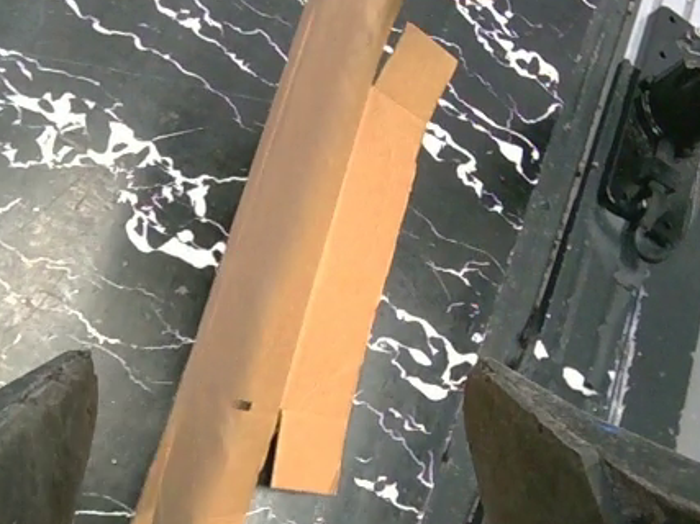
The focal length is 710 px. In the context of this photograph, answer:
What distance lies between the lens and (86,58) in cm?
38.0

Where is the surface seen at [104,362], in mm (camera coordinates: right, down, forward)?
(-121, 50, 339)

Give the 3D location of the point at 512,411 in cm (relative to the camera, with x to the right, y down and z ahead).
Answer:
(2.7, 2.5, 12.0)

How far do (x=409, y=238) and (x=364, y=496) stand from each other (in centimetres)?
15.5

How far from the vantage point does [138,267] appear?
36.0 cm

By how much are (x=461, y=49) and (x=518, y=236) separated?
0.445 ft

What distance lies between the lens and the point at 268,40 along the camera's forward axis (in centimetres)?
43.3

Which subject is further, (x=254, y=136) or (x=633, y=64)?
(x=633, y=64)

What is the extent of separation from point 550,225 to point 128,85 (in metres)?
0.286

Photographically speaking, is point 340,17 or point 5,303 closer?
point 340,17

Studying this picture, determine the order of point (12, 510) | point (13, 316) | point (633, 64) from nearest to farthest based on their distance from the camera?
point (12, 510)
point (13, 316)
point (633, 64)

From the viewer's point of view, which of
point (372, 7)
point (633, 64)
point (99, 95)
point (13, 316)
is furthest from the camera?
point (633, 64)

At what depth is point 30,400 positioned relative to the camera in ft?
0.354

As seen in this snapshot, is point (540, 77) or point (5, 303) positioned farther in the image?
point (540, 77)

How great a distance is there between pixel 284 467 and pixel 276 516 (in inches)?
1.08

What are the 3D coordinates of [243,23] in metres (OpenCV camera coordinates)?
(-0.065, -0.144, 0.430)

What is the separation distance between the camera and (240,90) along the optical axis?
0.415 metres

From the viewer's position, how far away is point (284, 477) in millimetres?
350

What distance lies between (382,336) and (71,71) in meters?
0.226

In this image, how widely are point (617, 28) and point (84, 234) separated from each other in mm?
445

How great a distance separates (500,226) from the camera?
0.470 meters

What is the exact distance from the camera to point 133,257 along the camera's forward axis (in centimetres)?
36.0

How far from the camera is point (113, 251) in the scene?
35.6 cm
